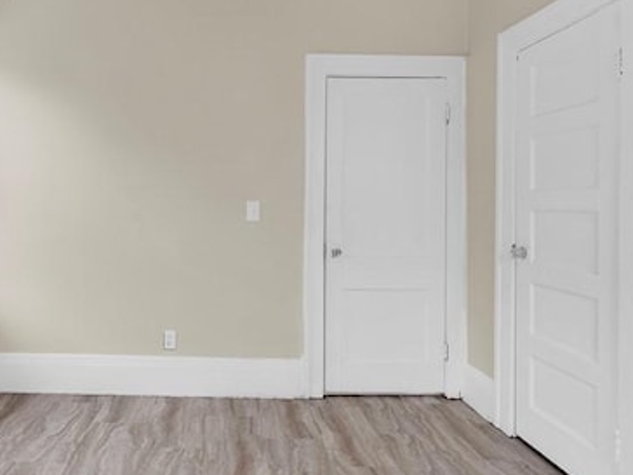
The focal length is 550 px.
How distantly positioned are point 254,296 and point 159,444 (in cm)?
102

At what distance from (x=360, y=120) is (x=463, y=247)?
3.19 ft

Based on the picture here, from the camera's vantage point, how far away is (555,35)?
2623 mm

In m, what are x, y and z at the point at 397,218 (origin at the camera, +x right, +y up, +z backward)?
(0.46, 0.12, -3.45)

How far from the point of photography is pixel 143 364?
325 cm

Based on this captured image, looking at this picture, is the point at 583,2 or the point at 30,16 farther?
the point at 30,16

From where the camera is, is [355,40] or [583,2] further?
[355,40]

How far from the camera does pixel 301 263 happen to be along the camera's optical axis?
3.37m

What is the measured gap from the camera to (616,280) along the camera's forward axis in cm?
231

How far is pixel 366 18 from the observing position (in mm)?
3328

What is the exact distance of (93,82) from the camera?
10.1 feet

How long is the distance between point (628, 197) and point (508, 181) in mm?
828

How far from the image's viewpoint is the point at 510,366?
3.06 m

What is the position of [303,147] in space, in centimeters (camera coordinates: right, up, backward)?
(-9, 54, -331)

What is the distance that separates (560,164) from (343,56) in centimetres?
136

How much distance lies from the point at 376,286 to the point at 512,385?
86cm

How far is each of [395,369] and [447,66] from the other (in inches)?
72.6

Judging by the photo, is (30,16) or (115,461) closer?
(115,461)

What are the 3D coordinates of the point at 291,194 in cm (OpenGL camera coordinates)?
(-16, 27, -333)

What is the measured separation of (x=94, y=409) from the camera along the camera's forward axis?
298cm

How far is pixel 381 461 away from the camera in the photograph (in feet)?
8.73
